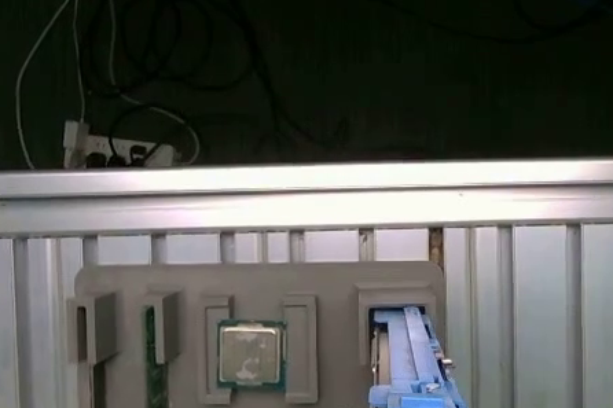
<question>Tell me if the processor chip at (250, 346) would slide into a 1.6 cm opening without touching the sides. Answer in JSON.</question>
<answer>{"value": false}</answer>
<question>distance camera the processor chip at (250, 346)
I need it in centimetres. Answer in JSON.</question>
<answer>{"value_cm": 29.3}</answer>
